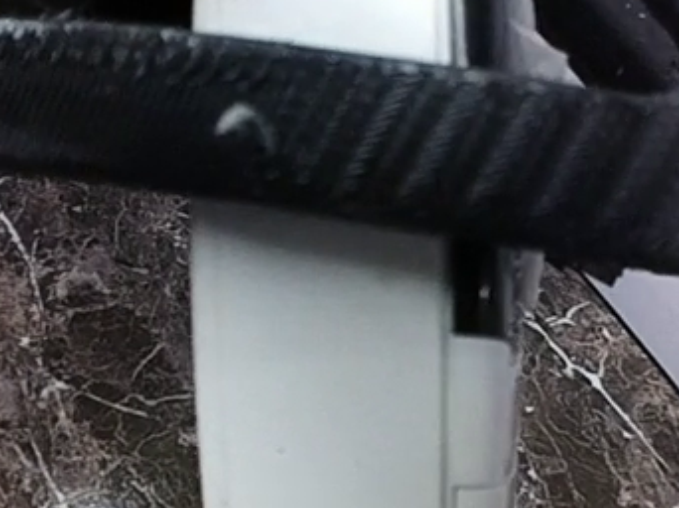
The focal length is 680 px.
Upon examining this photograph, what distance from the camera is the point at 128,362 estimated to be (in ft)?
1.430

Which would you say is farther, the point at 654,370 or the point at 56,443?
the point at 654,370

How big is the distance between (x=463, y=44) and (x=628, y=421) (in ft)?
1.815

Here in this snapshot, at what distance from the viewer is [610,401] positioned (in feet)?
1.772

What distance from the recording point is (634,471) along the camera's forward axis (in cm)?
49.1

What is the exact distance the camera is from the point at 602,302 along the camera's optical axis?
24.98 inches

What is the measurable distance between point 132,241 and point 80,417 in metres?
0.163

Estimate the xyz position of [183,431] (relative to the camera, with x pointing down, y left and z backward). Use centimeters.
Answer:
(11.1, 9.9, -41.2)

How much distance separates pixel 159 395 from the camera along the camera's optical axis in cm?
42.5

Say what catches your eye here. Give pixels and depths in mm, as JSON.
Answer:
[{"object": "white bar", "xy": [326, 449], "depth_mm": 59}]

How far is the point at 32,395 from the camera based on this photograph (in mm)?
395

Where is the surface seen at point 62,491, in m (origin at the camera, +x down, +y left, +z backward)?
(0.136, 0.163, -0.358)

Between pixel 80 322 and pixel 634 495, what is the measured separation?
1.418 feet

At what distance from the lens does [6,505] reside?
0.340m

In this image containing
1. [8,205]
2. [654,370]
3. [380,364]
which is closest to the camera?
[380,364]

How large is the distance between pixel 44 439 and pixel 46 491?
0.114 ft

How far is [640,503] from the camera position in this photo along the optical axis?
1.537ft

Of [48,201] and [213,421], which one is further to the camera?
[48,201]
